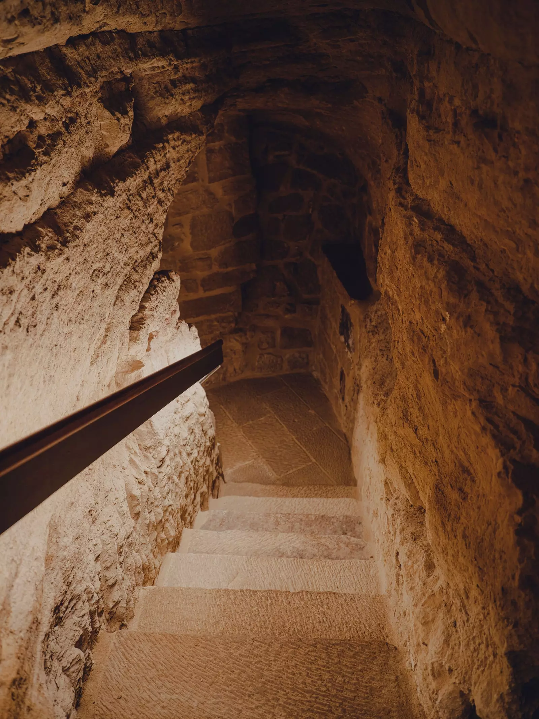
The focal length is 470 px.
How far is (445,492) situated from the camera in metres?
1.23

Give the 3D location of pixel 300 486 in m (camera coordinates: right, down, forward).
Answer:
(0.21, 0.85, 3.15)

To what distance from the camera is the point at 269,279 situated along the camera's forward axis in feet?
13.1

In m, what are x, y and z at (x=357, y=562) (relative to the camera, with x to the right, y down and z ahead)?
(0.38, 0.88, 2.04)

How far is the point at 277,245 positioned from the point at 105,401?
2.82 metres

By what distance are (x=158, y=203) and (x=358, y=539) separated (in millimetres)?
1804

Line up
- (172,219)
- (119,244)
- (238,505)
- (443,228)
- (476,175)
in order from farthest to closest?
(172,219) → (238,505) → (119,244) → (443,228) → (476,175)

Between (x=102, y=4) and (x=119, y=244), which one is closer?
(x=102, y=4)

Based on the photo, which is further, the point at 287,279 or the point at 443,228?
the point at 287,279

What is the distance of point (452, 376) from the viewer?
46.8 inches

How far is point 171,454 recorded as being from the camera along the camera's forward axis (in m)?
2.18

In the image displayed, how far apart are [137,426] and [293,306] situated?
2804mm

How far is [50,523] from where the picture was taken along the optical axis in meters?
1.29

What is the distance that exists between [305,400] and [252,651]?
8.76 ft

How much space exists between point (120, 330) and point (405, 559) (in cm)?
128

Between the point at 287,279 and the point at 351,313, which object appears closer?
the point at 351,313

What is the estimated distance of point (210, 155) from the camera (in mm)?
3367

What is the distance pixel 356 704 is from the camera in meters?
1.29

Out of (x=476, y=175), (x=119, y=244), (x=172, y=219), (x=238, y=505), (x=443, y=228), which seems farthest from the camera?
(x=172, y=219)

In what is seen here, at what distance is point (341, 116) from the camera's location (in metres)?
2.50

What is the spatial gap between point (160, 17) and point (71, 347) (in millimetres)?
976

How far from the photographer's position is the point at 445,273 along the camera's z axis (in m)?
1.18

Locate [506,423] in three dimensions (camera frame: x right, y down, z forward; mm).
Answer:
(496, 135, 983)
